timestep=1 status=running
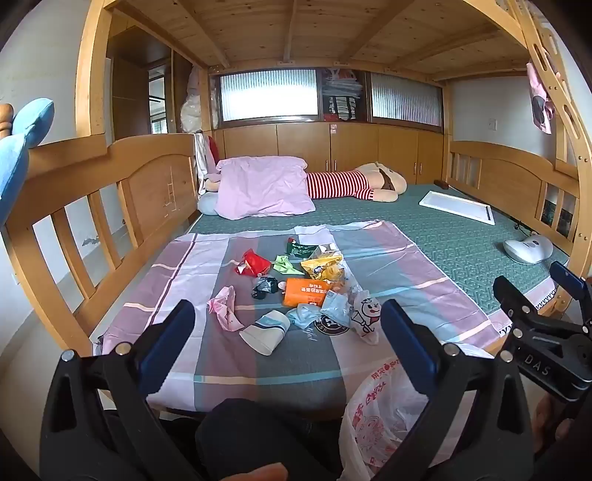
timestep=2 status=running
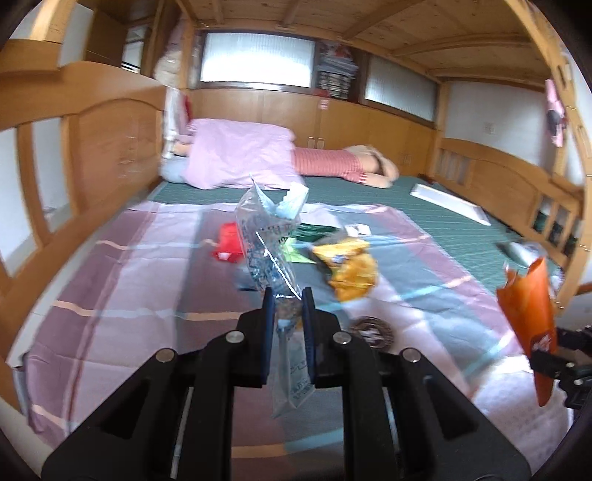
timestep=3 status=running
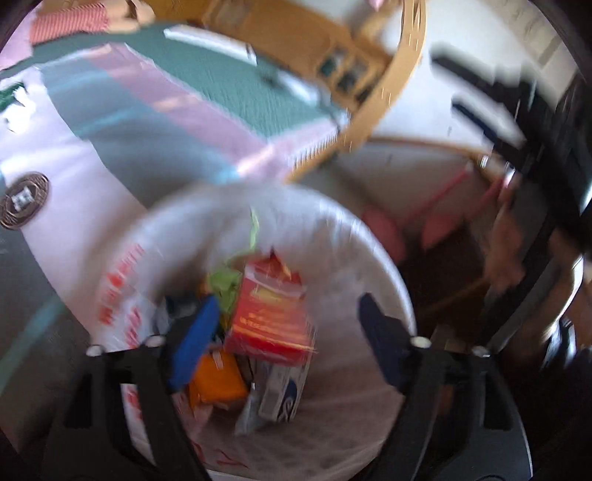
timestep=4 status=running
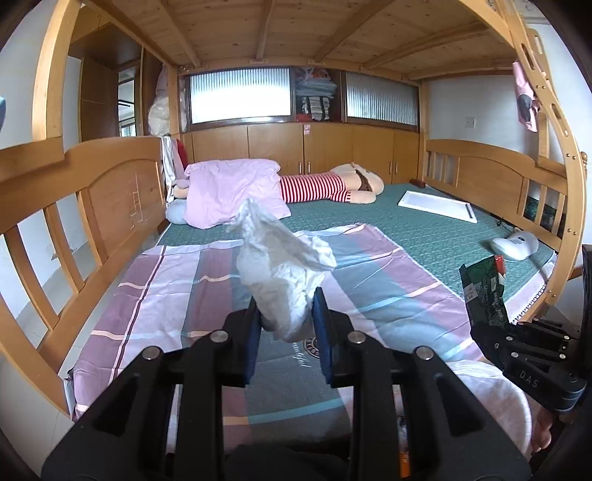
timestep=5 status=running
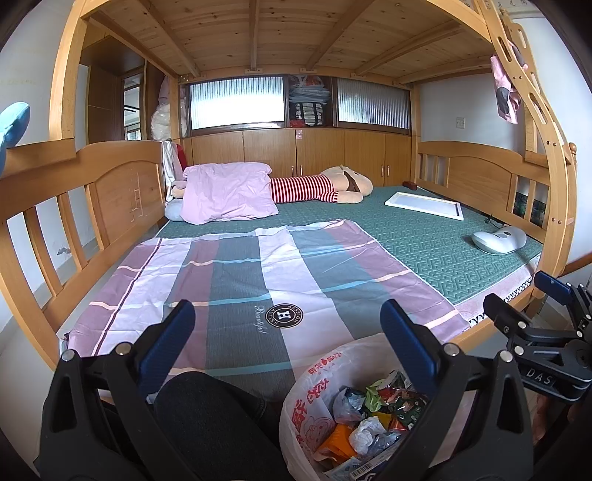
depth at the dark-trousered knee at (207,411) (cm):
18.5
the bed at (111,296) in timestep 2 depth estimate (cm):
30.1
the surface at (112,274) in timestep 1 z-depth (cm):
49.2
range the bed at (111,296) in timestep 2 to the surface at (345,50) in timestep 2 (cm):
200.8
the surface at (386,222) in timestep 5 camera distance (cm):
97.6
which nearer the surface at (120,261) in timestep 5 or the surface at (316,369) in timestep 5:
surface at (316,369) in timestep 5
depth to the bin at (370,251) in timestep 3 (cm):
23.8
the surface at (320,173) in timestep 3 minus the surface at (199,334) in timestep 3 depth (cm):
124.8
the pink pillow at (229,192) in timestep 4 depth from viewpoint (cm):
103.5
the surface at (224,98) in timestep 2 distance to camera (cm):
116.4
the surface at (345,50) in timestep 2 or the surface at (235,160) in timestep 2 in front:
surface at (235,160) in timestep 2
